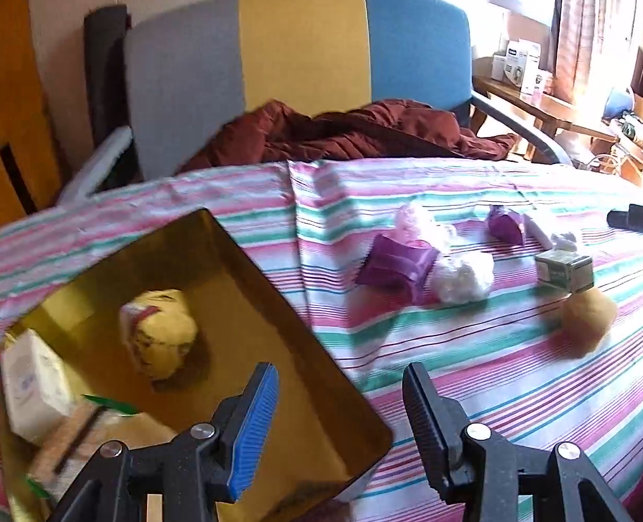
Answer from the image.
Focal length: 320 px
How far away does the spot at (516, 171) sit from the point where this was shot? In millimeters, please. 482 mm
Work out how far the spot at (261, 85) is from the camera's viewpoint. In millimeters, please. 834 mm
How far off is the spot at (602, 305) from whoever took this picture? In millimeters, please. 220 mm
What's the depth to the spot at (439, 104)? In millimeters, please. 927 mm
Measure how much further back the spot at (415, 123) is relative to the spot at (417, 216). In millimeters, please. 265 mm
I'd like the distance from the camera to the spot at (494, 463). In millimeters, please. 55 mm
